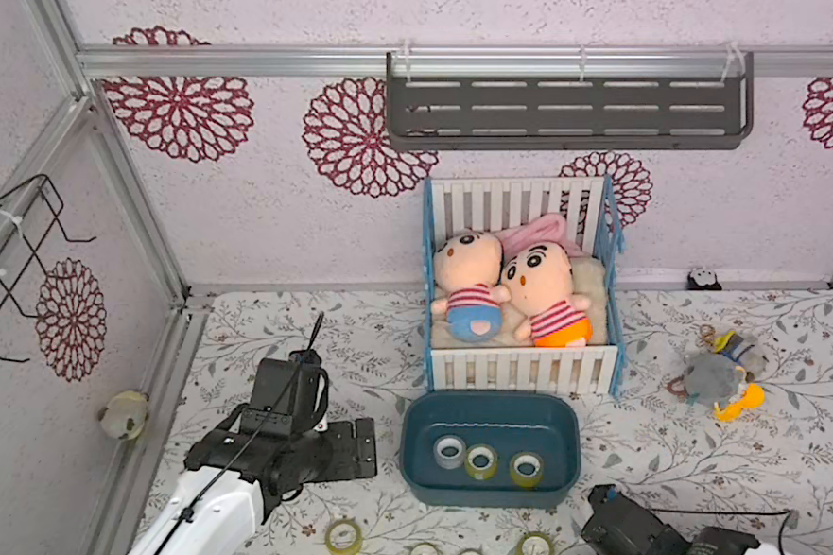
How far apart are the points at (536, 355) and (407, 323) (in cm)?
26.6
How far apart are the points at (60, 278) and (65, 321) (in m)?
0.060
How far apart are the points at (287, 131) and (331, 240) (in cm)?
21.1
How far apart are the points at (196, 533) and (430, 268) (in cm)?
62.2
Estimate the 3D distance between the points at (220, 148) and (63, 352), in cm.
37.1
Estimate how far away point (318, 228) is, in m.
1.189
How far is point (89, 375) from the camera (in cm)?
102.3
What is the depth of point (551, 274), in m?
1.048
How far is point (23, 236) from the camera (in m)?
0.814
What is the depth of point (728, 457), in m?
1.035
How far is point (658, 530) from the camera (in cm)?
66.6
